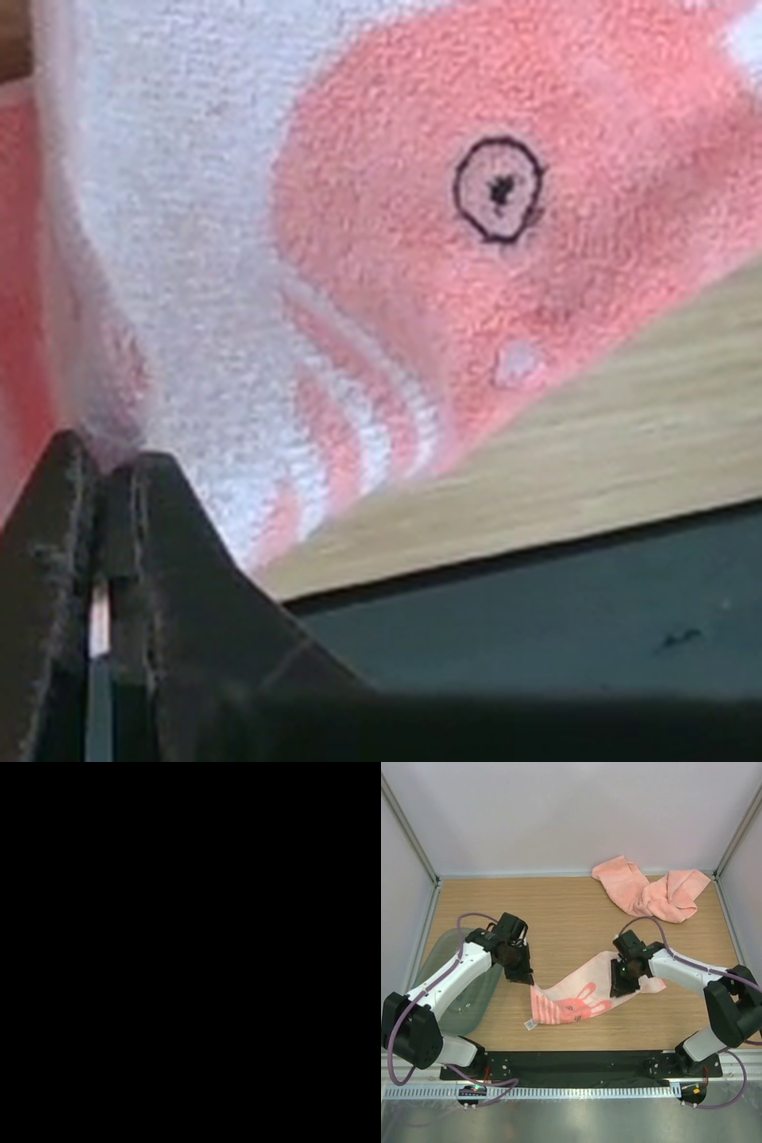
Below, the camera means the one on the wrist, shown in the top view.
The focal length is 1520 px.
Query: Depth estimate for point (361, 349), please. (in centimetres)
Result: 28 centimetres.
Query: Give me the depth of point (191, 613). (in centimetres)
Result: 10 centimetres.
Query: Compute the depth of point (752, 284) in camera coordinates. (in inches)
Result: 14 inches.
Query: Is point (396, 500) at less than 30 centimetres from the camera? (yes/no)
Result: No.
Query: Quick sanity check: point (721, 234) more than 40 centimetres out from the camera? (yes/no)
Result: No.
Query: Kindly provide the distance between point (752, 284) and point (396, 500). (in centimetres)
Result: 9 centimetres.
